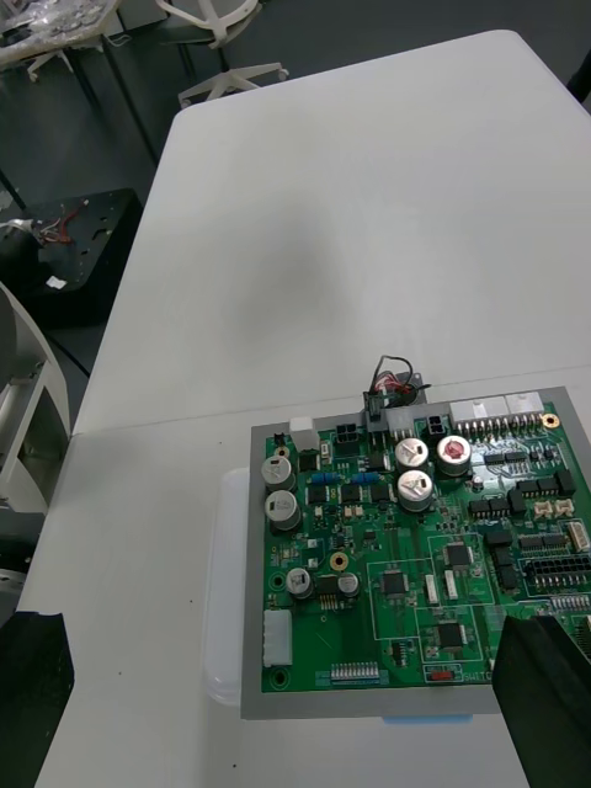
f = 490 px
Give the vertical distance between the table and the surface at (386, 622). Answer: 0.136 meters
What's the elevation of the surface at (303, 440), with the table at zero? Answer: 0.152 meters
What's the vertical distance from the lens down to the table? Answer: 0.390 meters
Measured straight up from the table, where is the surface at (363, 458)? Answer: 0.139 meters
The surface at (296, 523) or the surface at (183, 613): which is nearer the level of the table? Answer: The surface at (183, 613)
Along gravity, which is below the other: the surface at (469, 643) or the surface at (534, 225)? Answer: The surface at (534, 225)
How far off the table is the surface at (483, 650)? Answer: 0.135 meters
